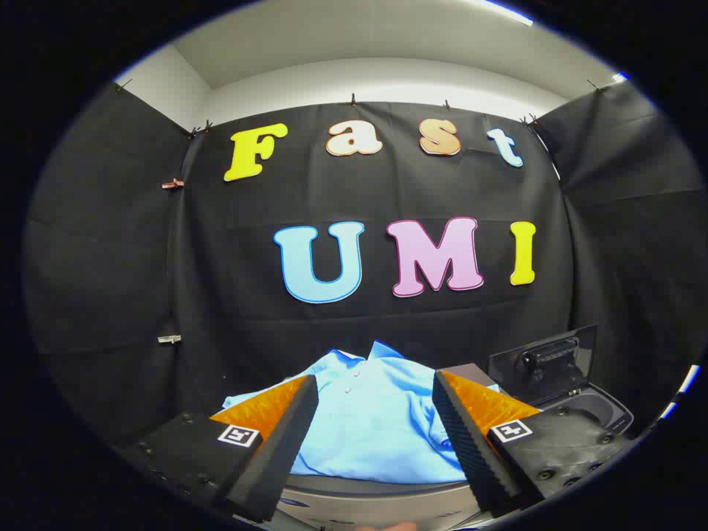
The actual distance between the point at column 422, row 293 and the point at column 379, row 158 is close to 61.7 cm.
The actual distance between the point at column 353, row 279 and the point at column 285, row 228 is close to 31.4 cm.
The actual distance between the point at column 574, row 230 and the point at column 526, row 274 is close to 42.0 cm.
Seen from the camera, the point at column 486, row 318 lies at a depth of 82.3 cm.
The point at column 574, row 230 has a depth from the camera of 79.0 cm.
